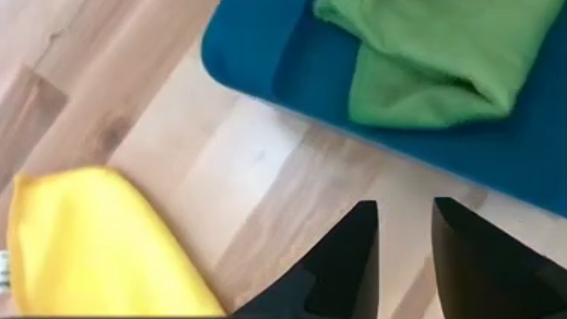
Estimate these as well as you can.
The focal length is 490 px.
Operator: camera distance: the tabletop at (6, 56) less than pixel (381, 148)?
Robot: Nope.
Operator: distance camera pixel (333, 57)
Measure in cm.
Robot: Around 26.8 cm.
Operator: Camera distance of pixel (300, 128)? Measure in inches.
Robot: Around 10.5 in.
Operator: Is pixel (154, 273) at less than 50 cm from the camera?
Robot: Yep.
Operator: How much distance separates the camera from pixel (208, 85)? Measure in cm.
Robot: Around 28.5 cm.
